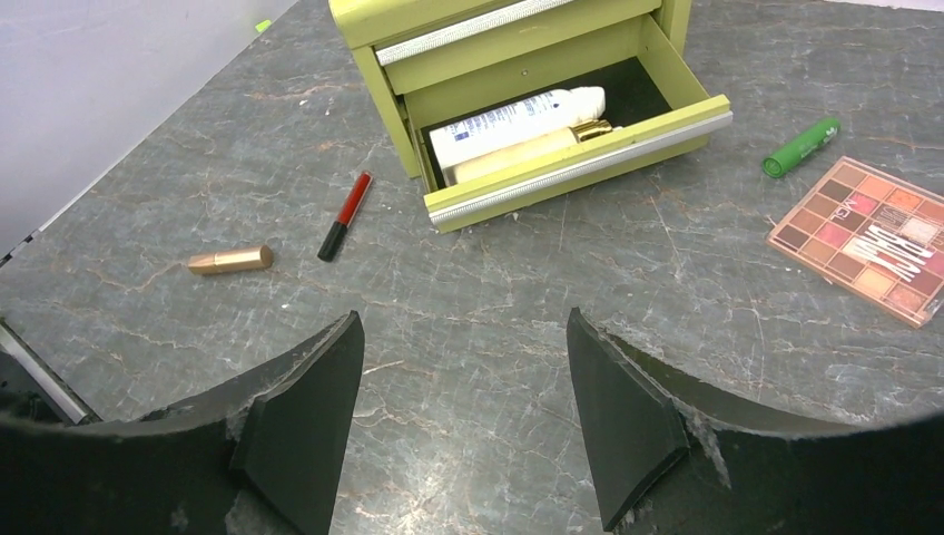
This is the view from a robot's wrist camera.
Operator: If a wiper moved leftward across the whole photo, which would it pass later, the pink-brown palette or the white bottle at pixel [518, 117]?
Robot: The white bottle.
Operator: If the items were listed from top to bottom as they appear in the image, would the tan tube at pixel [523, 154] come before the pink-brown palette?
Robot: Yes.
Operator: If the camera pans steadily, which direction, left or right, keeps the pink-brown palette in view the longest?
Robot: Right.
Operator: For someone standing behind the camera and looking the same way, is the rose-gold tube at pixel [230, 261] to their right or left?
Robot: Left.
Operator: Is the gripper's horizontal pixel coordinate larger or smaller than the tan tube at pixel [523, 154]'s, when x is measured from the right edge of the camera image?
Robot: Larger.
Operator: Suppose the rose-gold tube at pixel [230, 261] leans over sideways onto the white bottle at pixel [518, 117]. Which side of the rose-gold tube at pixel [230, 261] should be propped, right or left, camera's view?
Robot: Right.
